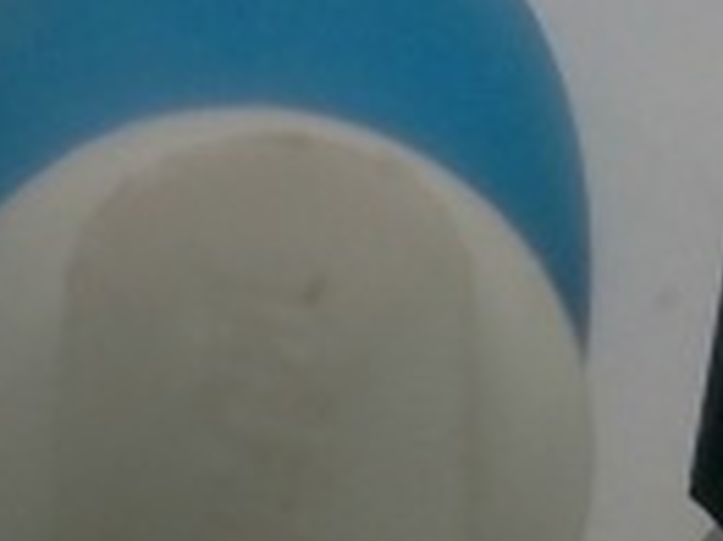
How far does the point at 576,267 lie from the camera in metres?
0.254

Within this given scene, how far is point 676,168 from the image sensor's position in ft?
0.845

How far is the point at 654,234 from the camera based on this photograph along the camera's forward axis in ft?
0.849

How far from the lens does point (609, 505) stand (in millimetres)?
267

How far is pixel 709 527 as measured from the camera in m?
0.271

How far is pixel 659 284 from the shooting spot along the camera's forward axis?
26.1 centimetres
